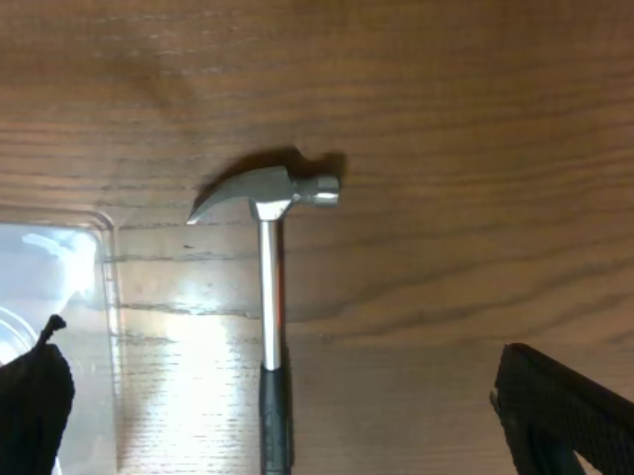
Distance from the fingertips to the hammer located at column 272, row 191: 117 mm.
